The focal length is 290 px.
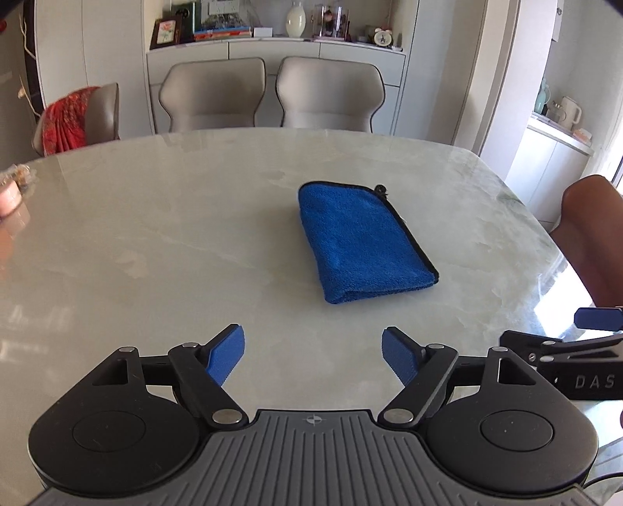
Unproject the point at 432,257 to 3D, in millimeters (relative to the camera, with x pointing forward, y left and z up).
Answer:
(366, -157, 9)

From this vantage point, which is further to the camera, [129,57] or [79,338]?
[129,57]

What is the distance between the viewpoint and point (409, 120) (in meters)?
1.300

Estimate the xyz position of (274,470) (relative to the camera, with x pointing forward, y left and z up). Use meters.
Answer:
(0.046, 0.007, -0.039)

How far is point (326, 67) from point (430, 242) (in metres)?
0.991

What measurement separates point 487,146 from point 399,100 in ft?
1.602

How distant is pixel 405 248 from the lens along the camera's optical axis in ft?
1.145

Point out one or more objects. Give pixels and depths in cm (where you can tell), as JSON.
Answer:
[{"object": "blue towel", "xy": [360, 239], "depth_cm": 34.7}, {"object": "marble table", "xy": [156, 241], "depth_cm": 34.7}, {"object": "brown chair", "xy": [596, 241]}, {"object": "red cloth", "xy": [72, 119]}]

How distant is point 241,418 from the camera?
0.061 meters

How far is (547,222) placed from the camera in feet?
5.592

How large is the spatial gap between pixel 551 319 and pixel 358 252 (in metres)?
0.298

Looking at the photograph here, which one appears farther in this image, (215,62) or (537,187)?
(537,187)

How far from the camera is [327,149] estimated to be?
0.577m

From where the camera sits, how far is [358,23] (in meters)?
1.148

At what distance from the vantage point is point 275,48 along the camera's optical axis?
1026mm

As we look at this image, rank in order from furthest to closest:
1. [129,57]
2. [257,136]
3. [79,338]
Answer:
1. [129,57]
2. [257,136]
3. [79,338]

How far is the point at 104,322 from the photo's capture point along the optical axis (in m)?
0.253

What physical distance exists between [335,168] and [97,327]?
1.491 feet
